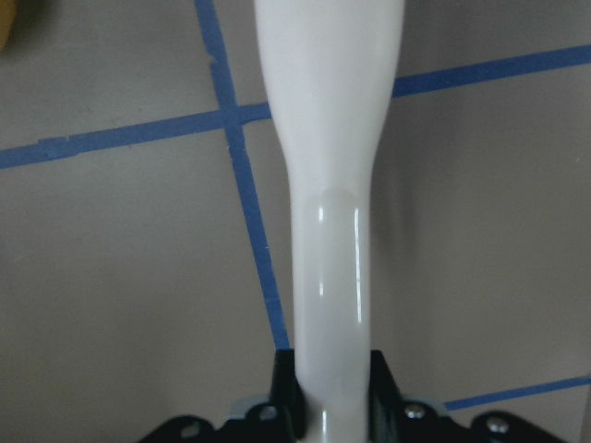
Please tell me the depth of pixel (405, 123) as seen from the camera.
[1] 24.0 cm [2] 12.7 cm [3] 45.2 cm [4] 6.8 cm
1
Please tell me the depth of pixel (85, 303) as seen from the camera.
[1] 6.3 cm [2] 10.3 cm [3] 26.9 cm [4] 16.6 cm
3
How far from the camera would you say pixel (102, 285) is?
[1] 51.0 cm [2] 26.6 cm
2
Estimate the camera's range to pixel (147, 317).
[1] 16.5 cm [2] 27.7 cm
2
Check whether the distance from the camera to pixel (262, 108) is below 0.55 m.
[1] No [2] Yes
2
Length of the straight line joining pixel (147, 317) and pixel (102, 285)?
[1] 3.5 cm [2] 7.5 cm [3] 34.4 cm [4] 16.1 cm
1
